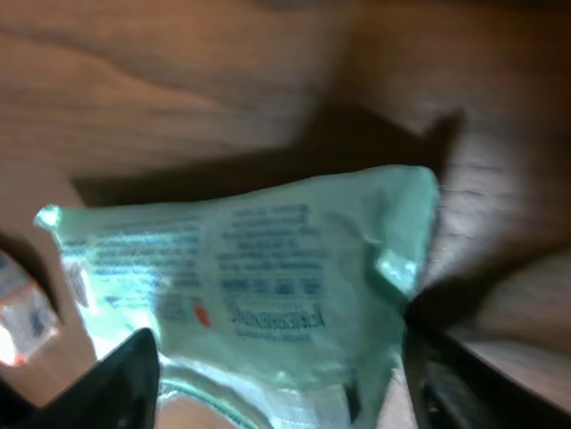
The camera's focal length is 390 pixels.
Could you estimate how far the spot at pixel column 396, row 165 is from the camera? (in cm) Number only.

7.4

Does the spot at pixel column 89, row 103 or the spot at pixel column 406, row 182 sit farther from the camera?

spot at pixel column 89, row 103

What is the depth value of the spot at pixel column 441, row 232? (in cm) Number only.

7.7

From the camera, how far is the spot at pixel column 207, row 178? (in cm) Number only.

10.0

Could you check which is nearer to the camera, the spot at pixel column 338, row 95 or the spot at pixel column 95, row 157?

spot at pixel column 338, row 95

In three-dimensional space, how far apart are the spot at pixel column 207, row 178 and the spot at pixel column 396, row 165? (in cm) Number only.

4.9

